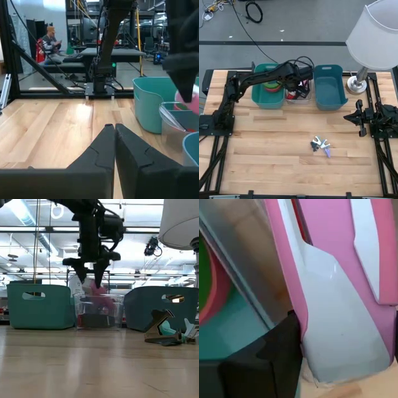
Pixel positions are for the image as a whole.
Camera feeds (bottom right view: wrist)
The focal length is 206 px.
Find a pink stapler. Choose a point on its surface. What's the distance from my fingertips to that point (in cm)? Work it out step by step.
Where the fingertips would meet: at (349, 321), depth ~ 11.0 cm
Pink stapler: at (334, 278), depth ~ 8.0 cm
Ahead = object depth - fingertip depth = 8.0 - 11.0 = -3.0 cm
Right of the fingertips ~ -0.8 cm
Down from the fingertips ~ -2.2 cm
Distance = sqrt(ahead**2 + right**2 + down**2) = sqrt((-3.0)**2 + (-0.8)**2 + (-2.2)**2) = 3.8 cm
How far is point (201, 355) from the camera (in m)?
0.250
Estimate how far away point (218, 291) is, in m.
0.193
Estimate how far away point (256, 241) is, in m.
0.230
